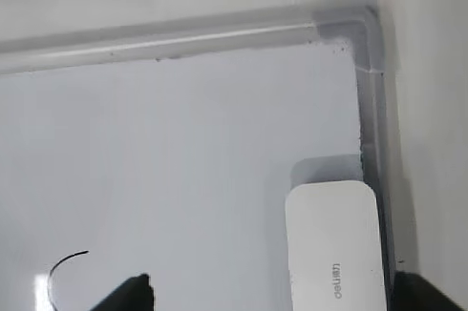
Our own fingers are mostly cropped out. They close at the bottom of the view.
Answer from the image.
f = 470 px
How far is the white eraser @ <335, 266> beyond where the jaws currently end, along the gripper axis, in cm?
16.8
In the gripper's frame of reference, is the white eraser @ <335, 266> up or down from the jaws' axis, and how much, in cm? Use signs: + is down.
9.3
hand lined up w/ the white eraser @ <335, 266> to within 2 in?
nope
